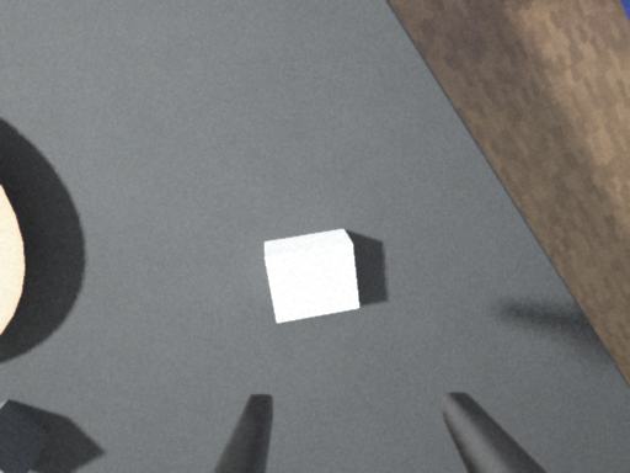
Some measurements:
> Move the jaws to point at the block located at (311,275): how far each way? Give it in centimetres. Use signs: + is right and down.
-1.1, -0.3
> Move the jaws to point at the spot at (535,447): how far each way? Give it in centimetres. Positive means right and down.
14.7, 13.8
> Move the jaws to point at the spot at (618,425): how far each way? Give it in centimetres. Count right and down as positive.
20.7, 12.5
> Do I correct left or right to get aligned with the spot at (182,366)?
left
> How far ahead along the tool axis is the spot at (618,425) from the TCP? Give it in centimetres.
18.2
> If the gripper moves 5 cm in the direction it points, is it still short of the block located at (311,275), or not?
yes
